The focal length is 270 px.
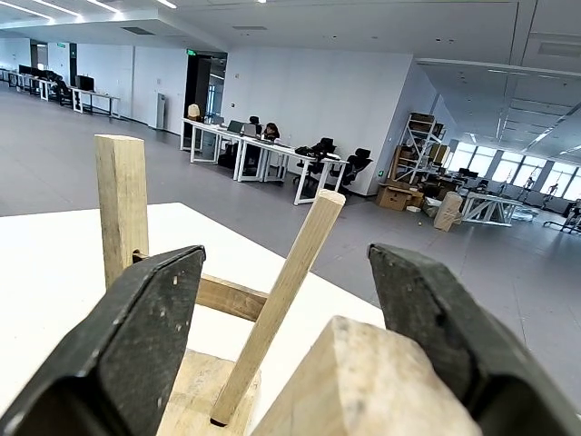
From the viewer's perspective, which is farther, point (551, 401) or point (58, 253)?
point (58, 253)

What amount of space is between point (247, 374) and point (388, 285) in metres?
0.173

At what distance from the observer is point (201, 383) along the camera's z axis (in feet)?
0.856

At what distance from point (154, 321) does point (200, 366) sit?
245 millimetres

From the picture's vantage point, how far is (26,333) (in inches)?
11.85

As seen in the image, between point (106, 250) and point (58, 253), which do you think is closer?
point (106, 250)

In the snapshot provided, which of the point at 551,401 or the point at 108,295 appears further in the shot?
the point at 108,295

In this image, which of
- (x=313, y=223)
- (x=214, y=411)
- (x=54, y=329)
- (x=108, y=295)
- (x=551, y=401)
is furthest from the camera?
(x=54, y=329)

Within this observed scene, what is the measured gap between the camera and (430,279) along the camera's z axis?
0.066 meters

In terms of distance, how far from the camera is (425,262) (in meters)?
0.072

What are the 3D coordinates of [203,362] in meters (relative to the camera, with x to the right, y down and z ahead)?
(-0.085, 0.130, 0.285)

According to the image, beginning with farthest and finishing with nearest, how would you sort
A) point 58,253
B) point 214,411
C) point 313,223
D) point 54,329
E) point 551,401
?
point 58,253
point 54,329
point 214,411
point 313,223
point 551,401

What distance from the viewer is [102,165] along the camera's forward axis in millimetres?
174

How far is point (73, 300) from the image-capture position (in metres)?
0.363

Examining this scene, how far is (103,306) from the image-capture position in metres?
0.060

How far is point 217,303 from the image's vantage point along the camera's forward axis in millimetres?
204

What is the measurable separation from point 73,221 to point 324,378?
0.678 meters

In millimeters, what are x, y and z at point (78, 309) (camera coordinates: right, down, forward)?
(-263, 93, 350)

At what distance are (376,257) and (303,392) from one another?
0.162 feet

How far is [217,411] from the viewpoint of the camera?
0.761 feet

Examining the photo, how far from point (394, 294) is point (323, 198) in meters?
0.083

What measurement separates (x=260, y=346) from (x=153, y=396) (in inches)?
5.78

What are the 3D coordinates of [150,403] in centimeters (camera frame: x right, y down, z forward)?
(-3.2, 4.0, 6.6)
